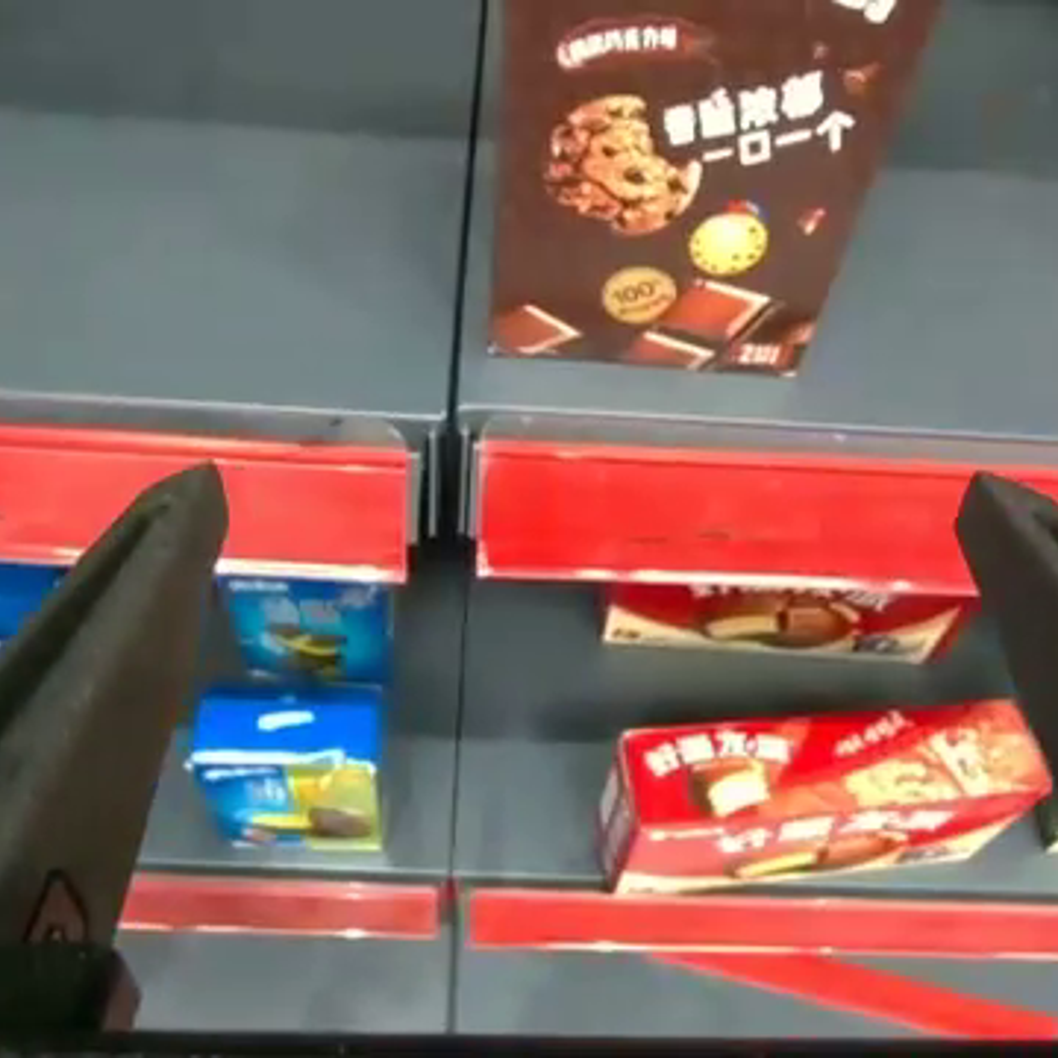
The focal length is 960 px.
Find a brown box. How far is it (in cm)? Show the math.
Pixel: (700, 113)
Endpoints: (501, 172), (865, 187)
Size in the image = √((865 - 501)² + (187 - 172)²) = 364 px
Actual size ≈ 8.9 cm
Distance = focal length · actual size / size in the image = 960 · 8.9 / 364 = 23.5 cm
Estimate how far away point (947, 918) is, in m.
0.596
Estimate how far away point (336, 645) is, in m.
0.595
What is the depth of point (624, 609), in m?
0.647
